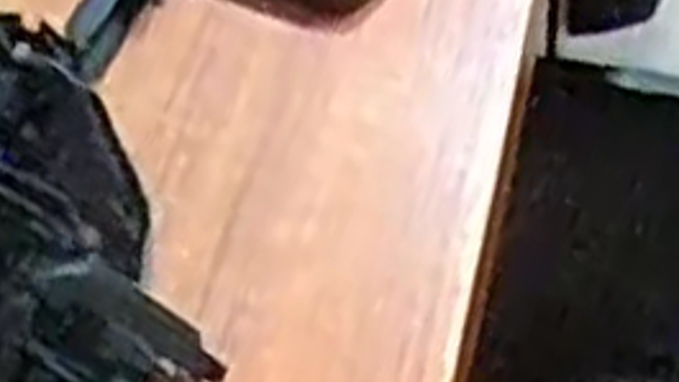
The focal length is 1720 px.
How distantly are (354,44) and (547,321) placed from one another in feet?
1.41

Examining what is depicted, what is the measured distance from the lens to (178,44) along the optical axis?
504 mm

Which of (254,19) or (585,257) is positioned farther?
(585,257)

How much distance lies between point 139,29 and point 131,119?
41mm

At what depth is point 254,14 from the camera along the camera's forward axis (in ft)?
1.68

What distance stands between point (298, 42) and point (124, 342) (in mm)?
141

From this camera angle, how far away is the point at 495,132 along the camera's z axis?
465 millimetres

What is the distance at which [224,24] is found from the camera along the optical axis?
509 mm

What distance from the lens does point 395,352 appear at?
0.42 m

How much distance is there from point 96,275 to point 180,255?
0.203 feet

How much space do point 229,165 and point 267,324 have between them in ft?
0.18

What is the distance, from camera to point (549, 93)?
0.93 metres

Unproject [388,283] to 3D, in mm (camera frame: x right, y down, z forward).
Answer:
(12, 23, 437)

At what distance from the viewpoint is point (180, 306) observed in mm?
436

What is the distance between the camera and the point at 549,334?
897mm

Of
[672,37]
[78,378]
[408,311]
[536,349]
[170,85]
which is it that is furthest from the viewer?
[672,37]

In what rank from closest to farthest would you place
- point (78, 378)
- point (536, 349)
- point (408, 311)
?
point (78, 378)
point (408, 311)
point (536, 349)

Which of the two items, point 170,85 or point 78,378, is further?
point 170,85

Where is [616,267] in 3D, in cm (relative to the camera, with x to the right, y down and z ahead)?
(14.2, 3.9, 90.3)

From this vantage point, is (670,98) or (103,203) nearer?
(103,203)

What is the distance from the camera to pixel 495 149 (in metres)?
0.46

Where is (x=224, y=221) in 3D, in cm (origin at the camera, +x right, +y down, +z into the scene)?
(-3.0, 0.8, 45.1)

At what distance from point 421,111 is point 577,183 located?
0.45 meters
